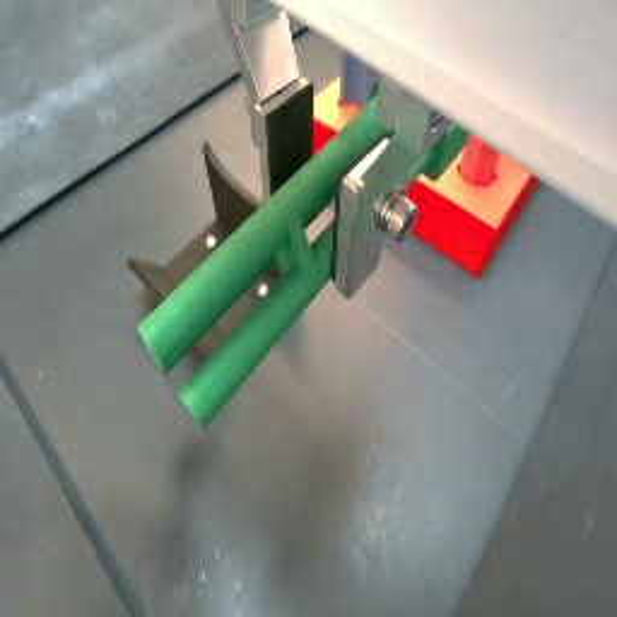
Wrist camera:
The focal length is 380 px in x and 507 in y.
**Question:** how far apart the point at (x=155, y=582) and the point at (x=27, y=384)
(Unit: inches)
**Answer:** 7.2

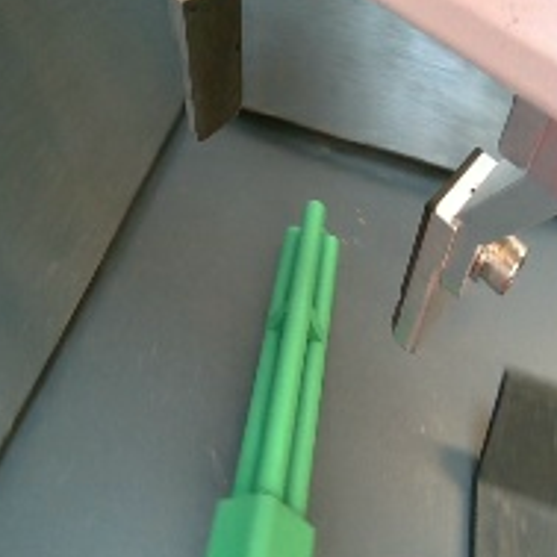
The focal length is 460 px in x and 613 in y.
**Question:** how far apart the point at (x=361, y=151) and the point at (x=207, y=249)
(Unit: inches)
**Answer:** 4.5

